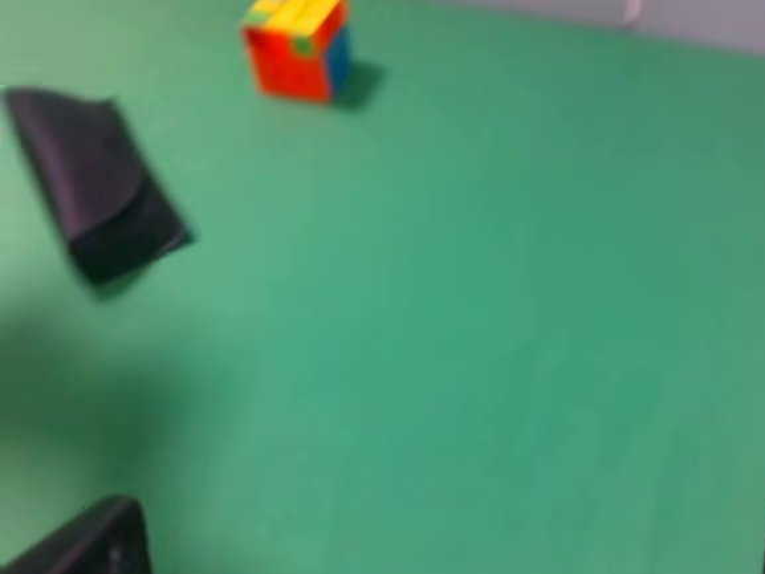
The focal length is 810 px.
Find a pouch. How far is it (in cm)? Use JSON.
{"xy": [97, 186], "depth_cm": 50.1}
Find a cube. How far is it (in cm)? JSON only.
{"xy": [297, 48], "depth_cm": 57.0}
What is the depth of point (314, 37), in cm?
56.2
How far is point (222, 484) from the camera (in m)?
0.396
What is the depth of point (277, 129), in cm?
57.6
